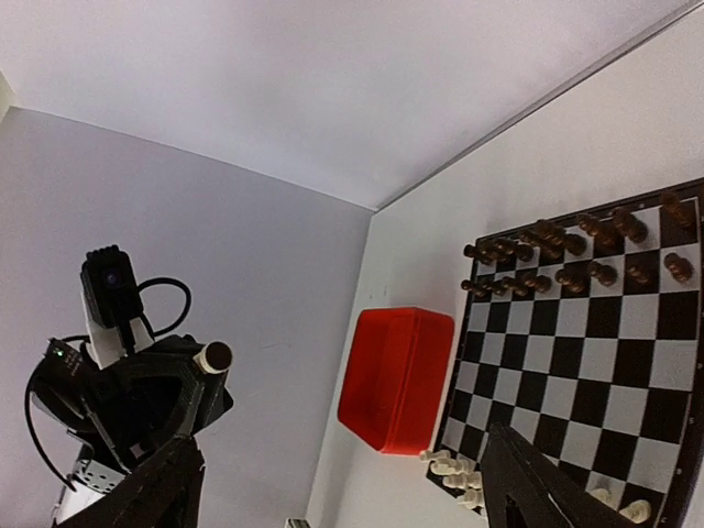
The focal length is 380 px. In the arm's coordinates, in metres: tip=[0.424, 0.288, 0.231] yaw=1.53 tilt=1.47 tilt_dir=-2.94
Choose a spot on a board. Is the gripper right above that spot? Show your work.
Board: pixel (592, 373)
Spot straight below the gripper: (666, 451)
Offset right in the picture ~ -0.029 m
Offset up in the picture ~ 0.082 m
Picture right, in the arm's axes = (cos(yaw), sin(yaw)) = (cos(1.53), sin(1.53)) = (0.041, 0.999)
Picture up, in the arm's axes = (-sin(yaw), cos(yaw)) = (-0.999, 0.041)
Move = offset right * picture right + offset up * picture up = -0.029 * (0.041, 0.999) + 0.082 * (-0.999, 0.041) = (-0.083, -0.026) m
Target = tip + move = (0.424, 0.288) + (-0.083, -0.026) = (0.341, 0.262) m
Distance to move = sqrt((-0.083)**2 + (-0.026)**2) = 0.087 m
Lined up (within 0.02 m)? 0.087 >= 0.02, so no
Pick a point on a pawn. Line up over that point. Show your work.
Pawn: pixel (605, 274)
Spot straight below the gripper: (666, 451)
Offset right in the picture ~ 0.024 m (measured in the arm's xy plane; from this camera angle, the point appears left of the landing spot)
Offset up in the picture ~ 0.132 m
Picture right, in the arm's axes = (cos(yaw), sin(yaw)) = (cos(1.53), sin(1.53)) = (0.041, 0.999)
Picture up, in the arm's axes = (-sin(yaw), cos(yaw)) = (-0.999, 0.041)
Move = offset right * picture right + offset up * picture up = 0.024 * (0.041, 0.999) + 0.132 * (-0.999, 0.041) = (-0.131, 0.029) m
Target = tip + move = (0.424, 0.288) + (-0.131, 0.029) = (0.293, 0.317) m
Distance to move = sqrt((-0.131)**2 + 0.029**2) = 0.134 m
Lined up before moving (within 0.02 m)? 0.134 >= 0.02, so no
